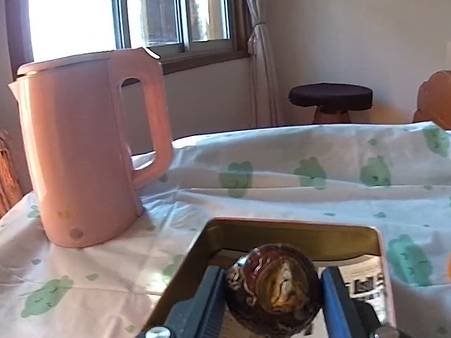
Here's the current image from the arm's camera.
Suppose a detector swapped the horizontal pixel positions of the small dark wrinkled fruit at (274, 295) and the pink kettle at (86, 182), with x growing rightward. Would the x-value it gives the pink kettle at (86, 182) be too large or too small?
(A) too large
(B) too small
Answer: (A)
To line the small dark wrinkled fruit at (274, 295) up vertically with the pink kettle at (86, 182) in the picture, must the small dark wrinkled fruit at (274, 295) slide to the left?
(A) no
(B) yes
Answer: (B)
Rotate this image 180 degrees: would the small dark wrinkled fruit at (274, 295) then appear lower than the pink kettle at (86, 182)?
(A) no
(B) yes
Answer: (A)
Set down on a tray, which would leave less free space on it, the small dark wrinkled fruit at (274, 295) or the pink kettle at (86, 182)?
(A) the small dark wrinkled fruit
(B) the pink kettle
Answer: (B)
